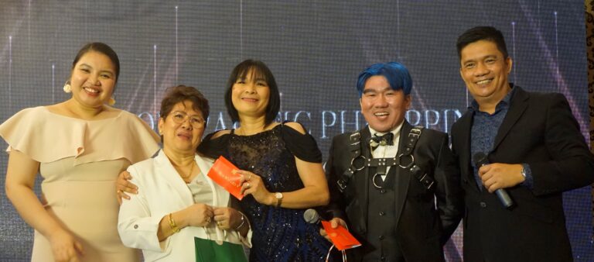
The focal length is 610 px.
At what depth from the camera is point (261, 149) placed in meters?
2.52

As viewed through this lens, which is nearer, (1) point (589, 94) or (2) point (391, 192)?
(2) point (391, 192)

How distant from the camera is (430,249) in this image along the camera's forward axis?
2506 mm

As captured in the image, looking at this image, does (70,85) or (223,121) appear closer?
(70,85)

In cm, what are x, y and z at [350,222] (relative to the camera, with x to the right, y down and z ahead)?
(23, 38, 258)

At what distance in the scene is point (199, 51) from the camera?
4.73 metres

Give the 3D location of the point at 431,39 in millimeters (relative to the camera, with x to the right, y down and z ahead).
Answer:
(1054, -714, 4781)

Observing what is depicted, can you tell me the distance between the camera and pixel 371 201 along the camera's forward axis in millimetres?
2527

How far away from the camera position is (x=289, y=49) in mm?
4754

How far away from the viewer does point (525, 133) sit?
2.41 metres

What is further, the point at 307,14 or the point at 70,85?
the point at 307,14

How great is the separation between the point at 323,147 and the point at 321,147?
18 millimetres

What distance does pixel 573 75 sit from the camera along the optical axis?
191 inches

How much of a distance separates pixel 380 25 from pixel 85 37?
2.29 m

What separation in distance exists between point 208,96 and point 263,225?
234cm

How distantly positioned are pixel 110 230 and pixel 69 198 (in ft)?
0.74

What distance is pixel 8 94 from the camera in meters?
4.61

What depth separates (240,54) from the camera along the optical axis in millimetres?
4730

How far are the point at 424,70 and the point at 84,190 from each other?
2.97 meters

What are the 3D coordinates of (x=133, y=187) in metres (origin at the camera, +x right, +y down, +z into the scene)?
(-0.64, 0.22, 2.37)

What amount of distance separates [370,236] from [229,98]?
0.84 meters
